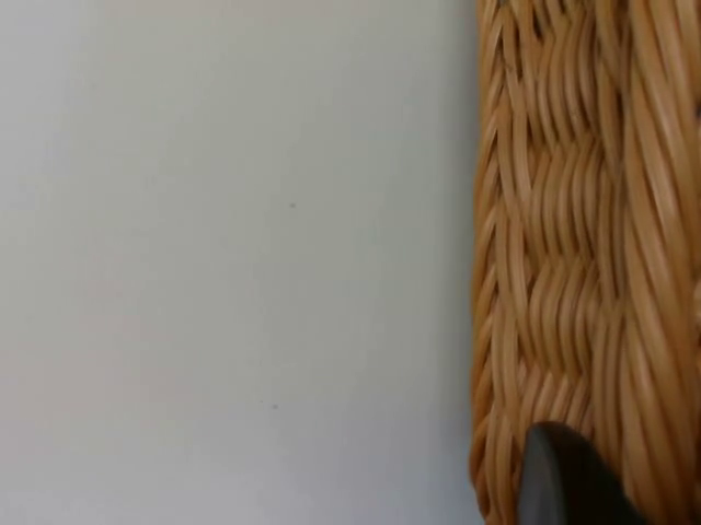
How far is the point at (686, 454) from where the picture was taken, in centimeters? It's 10.5 cm away.
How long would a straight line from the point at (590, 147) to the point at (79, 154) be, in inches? roughly 5.0 in
